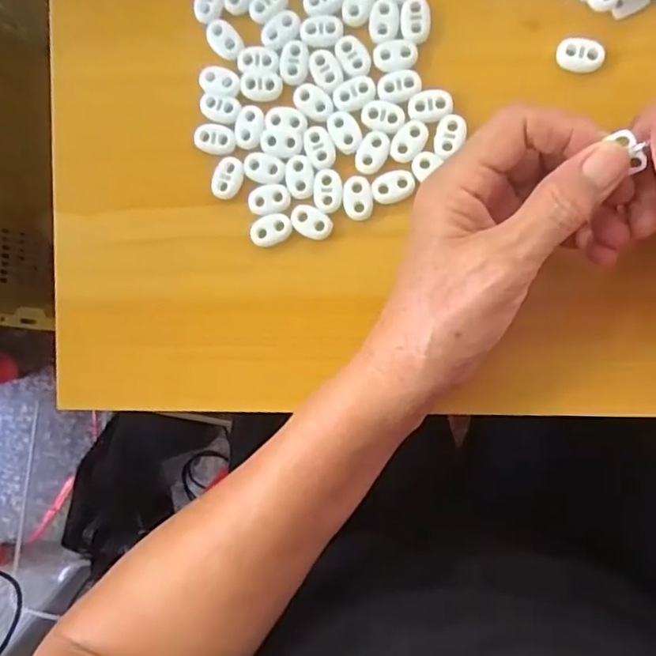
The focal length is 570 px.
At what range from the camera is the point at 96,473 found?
840 mm

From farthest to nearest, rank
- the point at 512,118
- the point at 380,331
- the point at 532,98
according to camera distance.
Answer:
the point at 532,98
the point at 380,331
the point at 512,118

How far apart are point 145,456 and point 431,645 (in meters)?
0.653

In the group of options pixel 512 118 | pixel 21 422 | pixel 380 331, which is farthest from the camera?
pixel 21 422

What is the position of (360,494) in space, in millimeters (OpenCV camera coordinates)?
(16, 85, 290)

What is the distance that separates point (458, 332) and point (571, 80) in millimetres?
152

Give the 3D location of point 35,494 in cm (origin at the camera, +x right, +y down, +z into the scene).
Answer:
(-46.0, 26.2, 89.6)

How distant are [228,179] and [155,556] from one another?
196 millimetres

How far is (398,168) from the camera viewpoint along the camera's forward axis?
295mm

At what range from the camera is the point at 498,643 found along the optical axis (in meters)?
0.257

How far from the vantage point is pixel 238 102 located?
30.2cm

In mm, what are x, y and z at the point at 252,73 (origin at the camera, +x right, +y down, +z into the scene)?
(-40, -135, 302)

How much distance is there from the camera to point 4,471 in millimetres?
902

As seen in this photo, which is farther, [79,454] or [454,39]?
[79,454]

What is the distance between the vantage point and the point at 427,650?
9.71 inches

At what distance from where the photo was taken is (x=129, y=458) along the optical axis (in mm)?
829

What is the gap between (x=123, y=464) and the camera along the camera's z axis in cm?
82.9

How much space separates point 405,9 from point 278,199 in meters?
0.116

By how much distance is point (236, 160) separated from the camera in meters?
0.304

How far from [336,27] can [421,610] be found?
0.300m

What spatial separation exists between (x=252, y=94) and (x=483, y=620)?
291 millimetres

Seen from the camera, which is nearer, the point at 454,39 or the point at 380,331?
the point at 380,331
